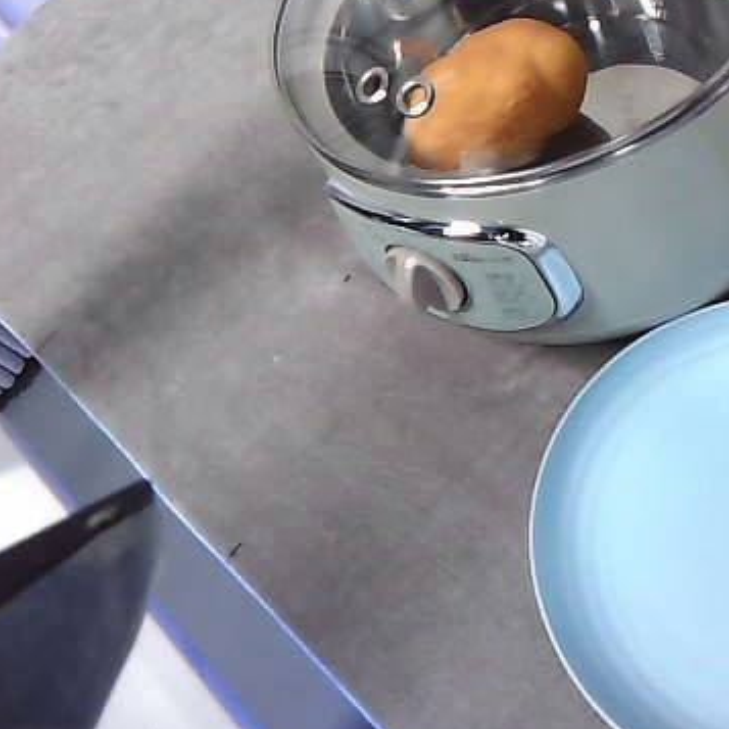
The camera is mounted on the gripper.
* **Gripper-view vertical move to the plate at x=681, y=617:** down
* **TCP correction for the orange-brown potato:** right 13 mm, up 27 mm
* **side shift to align with the plate at x=681, y=617:** right 79 mm
* **forward gap from the gripper tips along the gripper's pointing direction to the plate at x=681, y=617:** 187 mm
* **side shift to align with the knob at x=425, y=280:** left 25 mm
